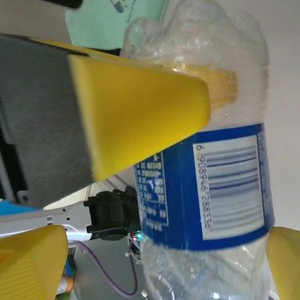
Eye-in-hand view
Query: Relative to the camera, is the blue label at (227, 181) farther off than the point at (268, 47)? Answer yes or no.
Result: No
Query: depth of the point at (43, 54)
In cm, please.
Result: 6 cm
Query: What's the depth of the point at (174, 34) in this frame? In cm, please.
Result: 8 cm
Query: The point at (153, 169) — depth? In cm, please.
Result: 9 cm
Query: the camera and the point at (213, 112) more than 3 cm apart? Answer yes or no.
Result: Yes
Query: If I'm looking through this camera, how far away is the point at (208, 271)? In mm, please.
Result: 86 mm
